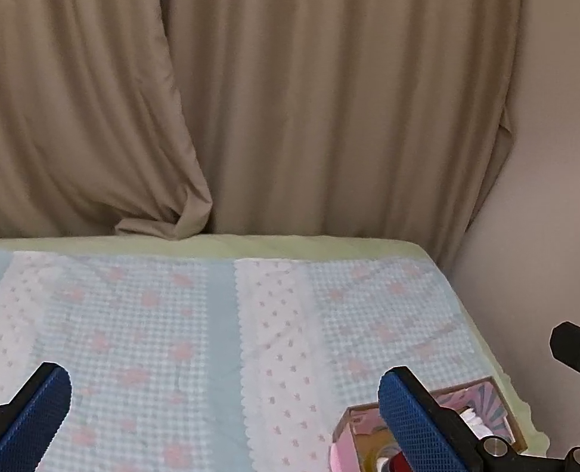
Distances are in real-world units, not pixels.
Work out how far pixel (143, 12) is from pixel (140, 58). A rough figure will do.
About 11 centimeters, straight-line.

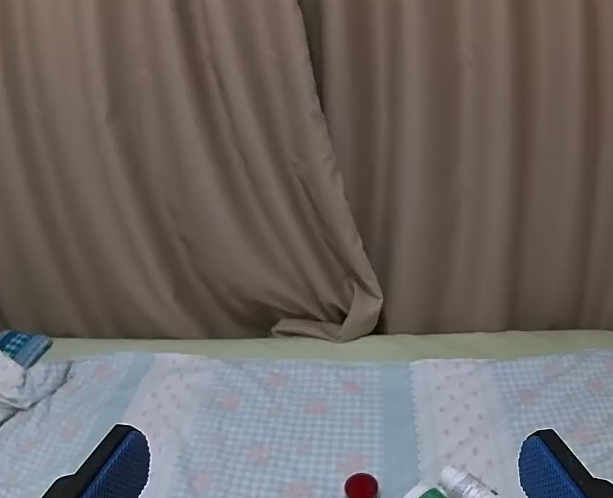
Work out how far pixel (253, 318) is from pixel (59, 58). A rough figure will do.
About 88 centimeters, straight-line.

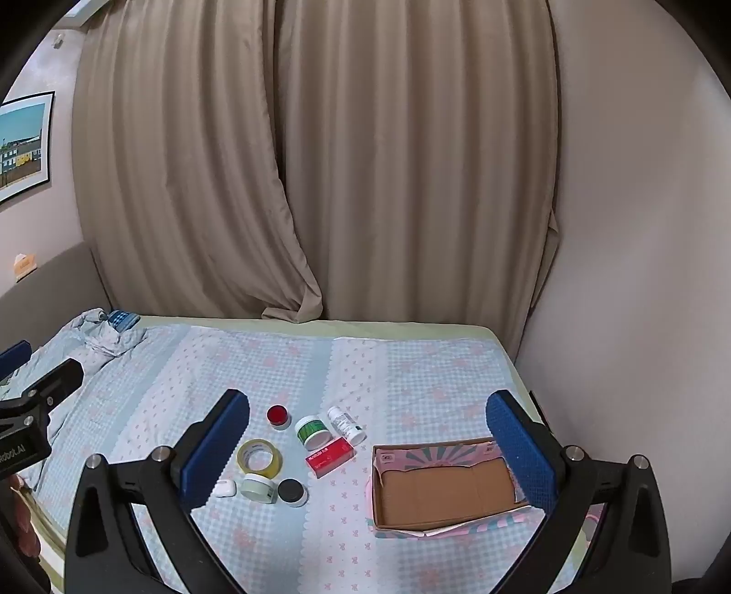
Work out how far pixel (341, 495) is from pixel (445, 514). A rough figure will do.
About 23 centimeters, straight-line.

